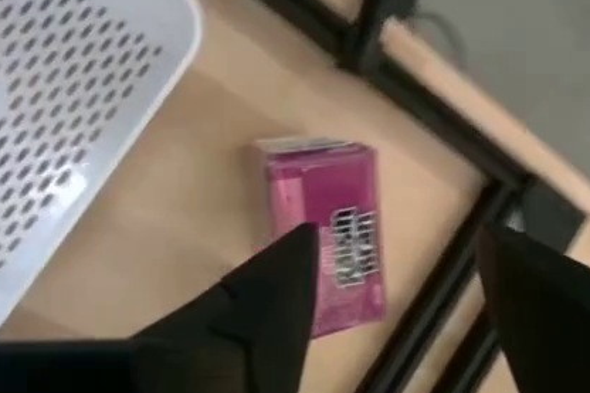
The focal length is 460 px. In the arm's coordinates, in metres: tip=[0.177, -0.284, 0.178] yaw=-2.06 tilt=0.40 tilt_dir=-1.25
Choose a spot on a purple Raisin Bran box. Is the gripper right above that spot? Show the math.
Purple Raisin Bran box: at (321, 169)
Where the gripper would land: (344, 206)
Gap right in the picture ≈ -0.010 m
Gap up in the picture ≈ 0.014 m
Picture right, in the arm's axes = (cos(yaw), sin(yaw)) = (cos(-2.06), sin(-2.06)) = (-0.470, -0.883)
Picture up, in the arm's axes = (-sin(yaw), cos(yaw)) = (0.883, -0.470)
Move = gap right × picture right + gap up × picture up = -0.010 × (-0.470, -0.883) + 0.014 × (0.883, -0.470) = (0.017, 0.002) m
Target = tip + move = (0.177, -0.284) + (0.017, 0.002) = (0.194, -0.282) m
Distance to move = √(0.017² + 0.002²) = 0.017 m
Lined up (within 0.02 m)? 0.017 < 0.02, so yes
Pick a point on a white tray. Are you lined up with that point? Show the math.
White tray: at (57, 16)
Where the gripper would land: (344, 206)
Gap right in the picture ≈ -0.128 m
Gap up in the picture ≈ 0.088 m
Picture right, in the arm's axes = (cos(yaw), sin(yaw)) = (cos(-2.06), sin(-2.06)) = (-0.470, -0.883)
Picture up, in the arm's axes = (-sin(yaw), cos(yaw)) = (0.883, -0.470)
Move = gap right × picture right + gap up × picture up = -0.128 × (-0.470, -0.883) + 0.088 × (0.883, -0.470) = (0.138, 0.072) m
Target = tip + move = (0.177, -0.284) + (0.138, 0.072) = (0.315, -0.212) m
Distance to move = √(0.138² + 0.072²) = 0.156 m
Lined up (within 0.02 m)? 0.156 ≥ 0.02, so no
